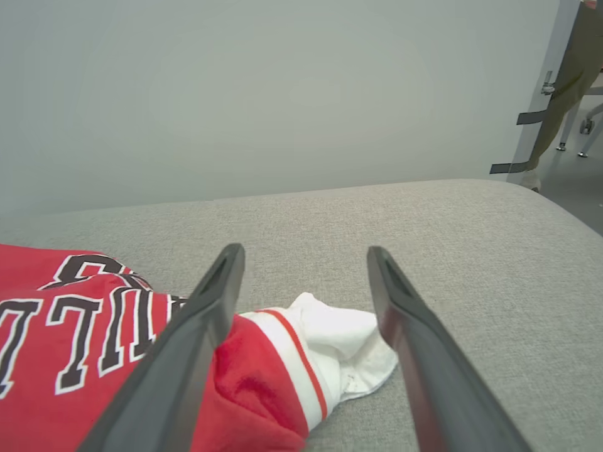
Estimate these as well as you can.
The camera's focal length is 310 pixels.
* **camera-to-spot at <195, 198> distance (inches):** 25.7
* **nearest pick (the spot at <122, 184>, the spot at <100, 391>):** spot at <100, 391>
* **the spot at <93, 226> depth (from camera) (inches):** 14.4
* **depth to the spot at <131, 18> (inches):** 18.2
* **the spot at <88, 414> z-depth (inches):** 5.2
